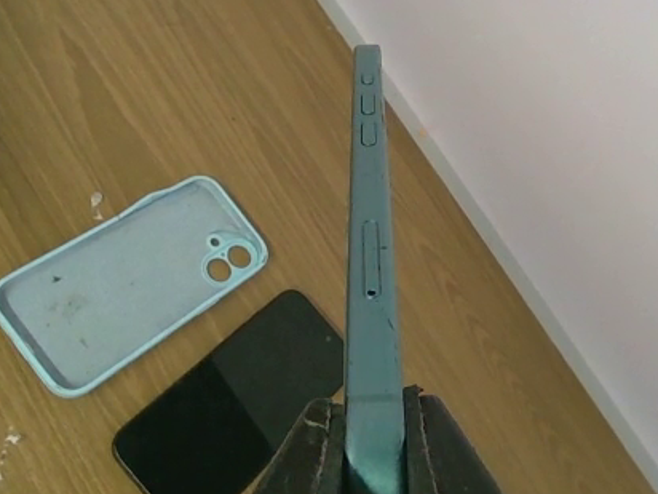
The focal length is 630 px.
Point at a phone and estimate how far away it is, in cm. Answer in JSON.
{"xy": [194, 450], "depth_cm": 34.4}
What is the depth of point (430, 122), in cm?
56.2
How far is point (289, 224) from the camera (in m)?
0.441
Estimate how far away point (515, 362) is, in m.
0.491
